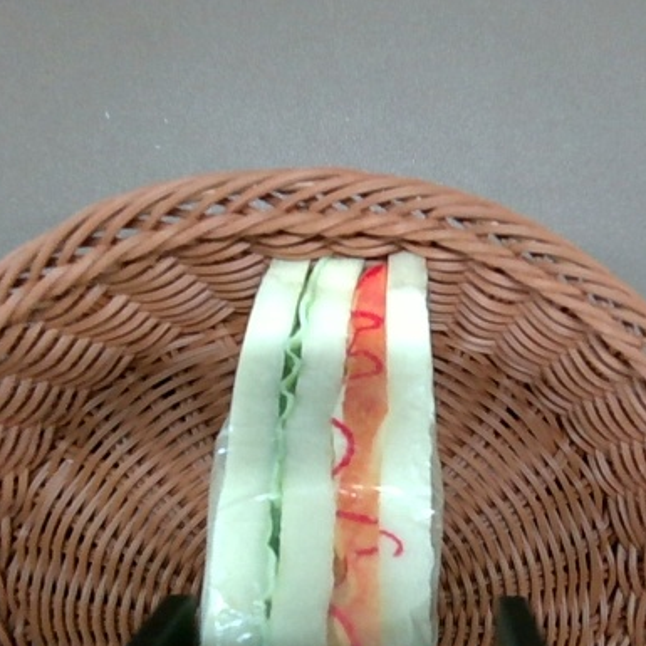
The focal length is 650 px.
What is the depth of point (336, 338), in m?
0.170
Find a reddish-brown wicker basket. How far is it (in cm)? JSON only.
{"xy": [27, 470], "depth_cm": 21.9}
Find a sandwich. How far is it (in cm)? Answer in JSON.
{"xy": [329, 536], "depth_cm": 14.3}
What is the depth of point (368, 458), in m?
0.152
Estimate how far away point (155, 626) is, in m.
0.136
